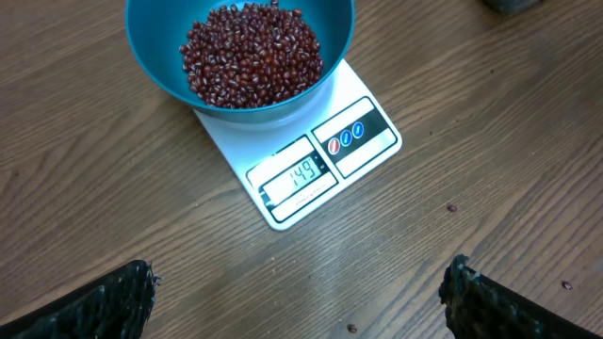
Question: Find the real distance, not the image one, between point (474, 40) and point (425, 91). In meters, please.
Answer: About 0.093 m.

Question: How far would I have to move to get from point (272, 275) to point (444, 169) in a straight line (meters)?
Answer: About 0.197 m.

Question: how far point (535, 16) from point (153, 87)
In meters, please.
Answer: About 0.444 m.

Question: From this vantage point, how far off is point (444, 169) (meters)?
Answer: About 0.307 m.

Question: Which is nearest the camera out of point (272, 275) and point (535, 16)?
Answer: Point (272, 275).

